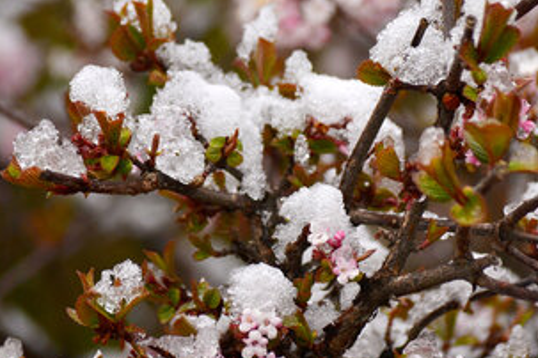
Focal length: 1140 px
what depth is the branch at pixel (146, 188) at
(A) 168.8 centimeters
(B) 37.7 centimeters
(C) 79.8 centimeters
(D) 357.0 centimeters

(B)

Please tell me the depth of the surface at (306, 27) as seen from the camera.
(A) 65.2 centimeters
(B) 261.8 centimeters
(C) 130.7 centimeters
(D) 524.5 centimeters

(A)

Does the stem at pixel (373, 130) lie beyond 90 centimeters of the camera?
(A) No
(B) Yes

(A)

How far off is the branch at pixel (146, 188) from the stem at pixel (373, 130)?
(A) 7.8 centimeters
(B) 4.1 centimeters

(A)

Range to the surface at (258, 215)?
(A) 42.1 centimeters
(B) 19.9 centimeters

(A)

